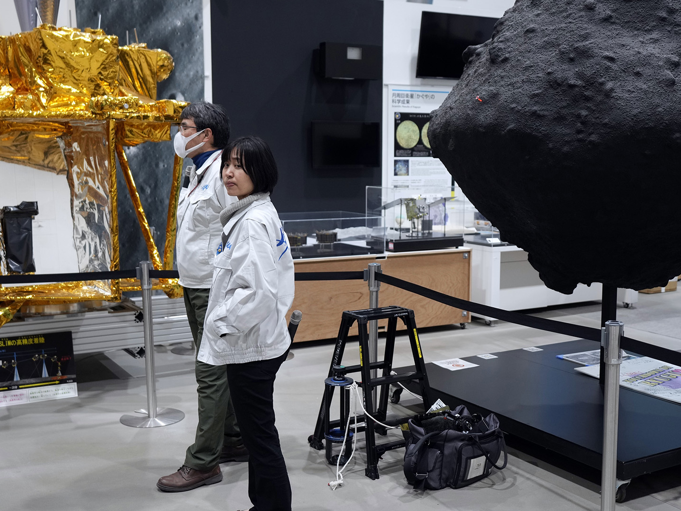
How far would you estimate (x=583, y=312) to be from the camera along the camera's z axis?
6970 mm

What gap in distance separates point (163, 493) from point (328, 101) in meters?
4.81

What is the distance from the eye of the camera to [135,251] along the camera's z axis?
6084 millimetres

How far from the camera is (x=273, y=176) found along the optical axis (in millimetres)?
2532

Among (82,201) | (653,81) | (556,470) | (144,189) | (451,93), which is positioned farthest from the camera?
(144,189)

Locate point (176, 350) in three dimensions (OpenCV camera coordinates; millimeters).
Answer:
(-1260, 733, 5638)

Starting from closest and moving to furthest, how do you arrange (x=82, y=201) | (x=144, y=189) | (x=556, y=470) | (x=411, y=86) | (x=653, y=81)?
(x=653, y=81) → (x=556, y=470) → (x=82, y=201) → (x=144, y=189) → (x=411, y=86)

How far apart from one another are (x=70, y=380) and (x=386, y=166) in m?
4.08

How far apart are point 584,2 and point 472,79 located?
43 centimetres

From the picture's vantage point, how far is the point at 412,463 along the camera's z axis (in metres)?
3.06

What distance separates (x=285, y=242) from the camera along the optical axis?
253cm

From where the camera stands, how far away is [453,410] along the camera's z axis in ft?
11.4

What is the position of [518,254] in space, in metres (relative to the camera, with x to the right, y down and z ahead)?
(1.59, -0.01, 6.57)

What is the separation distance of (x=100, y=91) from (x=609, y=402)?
344cm

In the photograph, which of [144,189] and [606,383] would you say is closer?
[606,383]

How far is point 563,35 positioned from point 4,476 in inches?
116

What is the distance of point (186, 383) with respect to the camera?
186 inches

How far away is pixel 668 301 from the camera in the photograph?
7.75m

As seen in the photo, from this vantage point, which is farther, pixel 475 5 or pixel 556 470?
pixel 475 5

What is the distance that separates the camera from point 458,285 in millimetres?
6389

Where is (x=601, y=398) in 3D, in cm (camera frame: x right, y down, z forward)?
(131, 72, 367)

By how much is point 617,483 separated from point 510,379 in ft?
3.72

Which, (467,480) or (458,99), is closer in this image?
(458,99)
